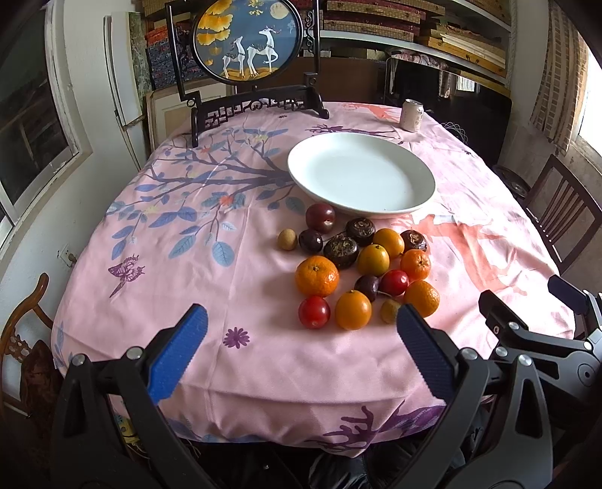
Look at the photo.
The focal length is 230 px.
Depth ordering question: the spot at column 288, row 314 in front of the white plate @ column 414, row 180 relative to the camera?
yes
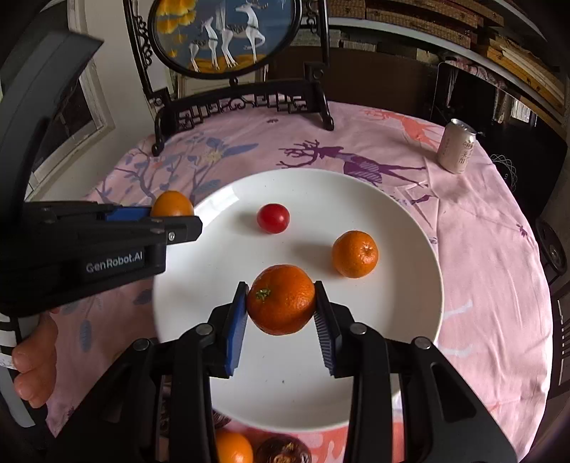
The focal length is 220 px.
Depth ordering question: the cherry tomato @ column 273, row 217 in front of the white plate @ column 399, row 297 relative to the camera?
no
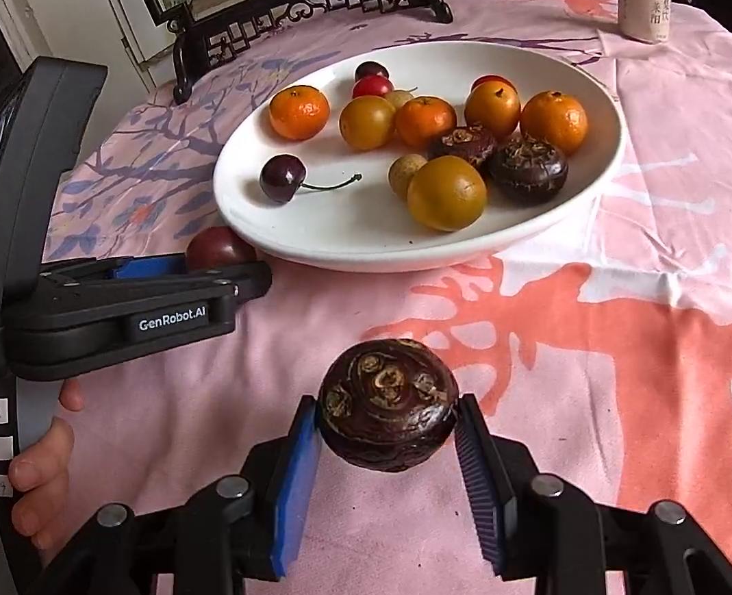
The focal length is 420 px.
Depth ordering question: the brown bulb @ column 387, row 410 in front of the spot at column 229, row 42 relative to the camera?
yes
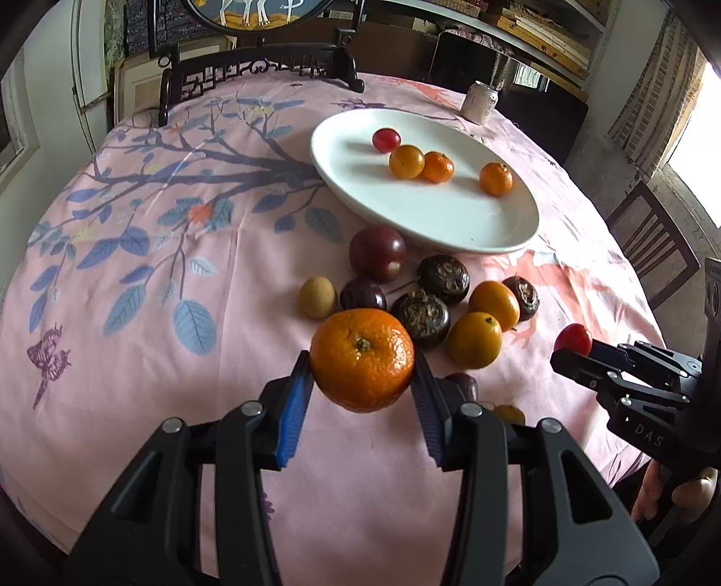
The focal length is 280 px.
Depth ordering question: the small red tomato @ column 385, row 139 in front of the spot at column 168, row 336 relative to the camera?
no
